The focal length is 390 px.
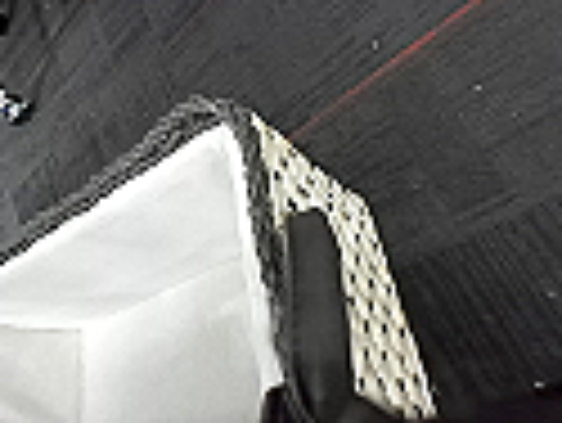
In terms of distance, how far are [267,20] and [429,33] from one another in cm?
26.0

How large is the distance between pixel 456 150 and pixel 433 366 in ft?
0.868

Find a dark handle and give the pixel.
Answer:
(316, 303)

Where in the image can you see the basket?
(352, 258)

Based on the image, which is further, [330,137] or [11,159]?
[11,159]

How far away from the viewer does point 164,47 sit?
76.3cm

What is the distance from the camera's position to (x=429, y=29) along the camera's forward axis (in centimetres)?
52.5

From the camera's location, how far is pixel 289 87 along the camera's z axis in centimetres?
61.9

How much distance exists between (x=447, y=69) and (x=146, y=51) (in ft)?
1.897

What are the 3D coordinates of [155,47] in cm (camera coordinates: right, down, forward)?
(-25.5, -33.2, 77.5)

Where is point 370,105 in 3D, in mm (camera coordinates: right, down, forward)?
(123, -146, 556)

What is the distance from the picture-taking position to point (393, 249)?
527mm

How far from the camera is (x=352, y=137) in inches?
22.25

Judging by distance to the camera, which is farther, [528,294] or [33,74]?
[33,74]

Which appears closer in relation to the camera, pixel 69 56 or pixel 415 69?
pixel 415 69

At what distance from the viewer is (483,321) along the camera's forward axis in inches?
18.59

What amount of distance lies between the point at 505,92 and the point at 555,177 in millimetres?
112

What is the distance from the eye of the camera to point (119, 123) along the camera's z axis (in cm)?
81.3

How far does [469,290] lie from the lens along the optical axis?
48.1 cm
